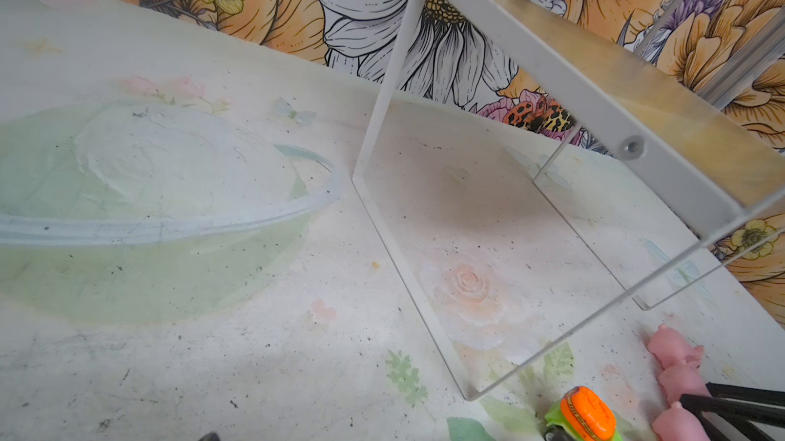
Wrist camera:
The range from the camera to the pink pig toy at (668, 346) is 31.6 cm.
